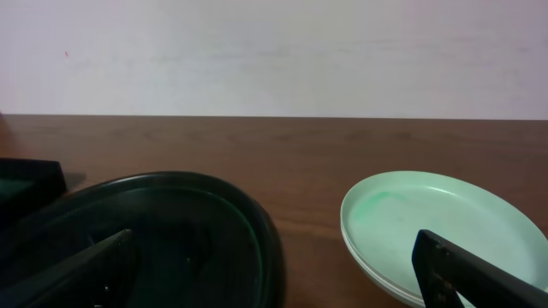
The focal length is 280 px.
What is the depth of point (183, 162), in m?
0.491
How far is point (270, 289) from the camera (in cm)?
25.3
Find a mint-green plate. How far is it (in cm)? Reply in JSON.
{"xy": [400, 202], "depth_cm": 33.7}
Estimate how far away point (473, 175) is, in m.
0.390
